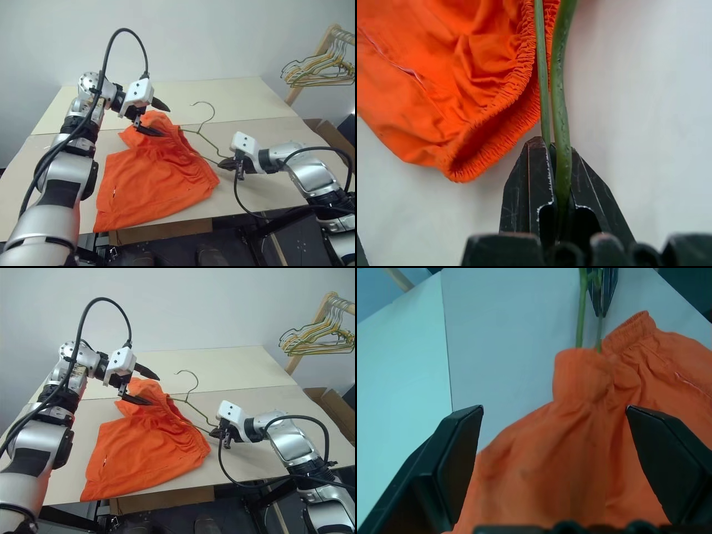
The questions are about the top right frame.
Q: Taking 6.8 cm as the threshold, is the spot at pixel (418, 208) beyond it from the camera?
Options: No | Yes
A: Yes
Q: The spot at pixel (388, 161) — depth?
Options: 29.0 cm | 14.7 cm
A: 14.7 cm
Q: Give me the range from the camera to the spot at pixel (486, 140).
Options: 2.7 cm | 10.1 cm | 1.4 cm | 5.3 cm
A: 10.1 cm
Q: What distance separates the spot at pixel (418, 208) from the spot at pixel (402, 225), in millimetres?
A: 14 mm.
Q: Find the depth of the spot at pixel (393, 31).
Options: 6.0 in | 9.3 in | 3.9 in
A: 6.0 in
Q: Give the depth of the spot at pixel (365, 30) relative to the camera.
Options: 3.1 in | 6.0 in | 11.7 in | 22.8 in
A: 6.0 in
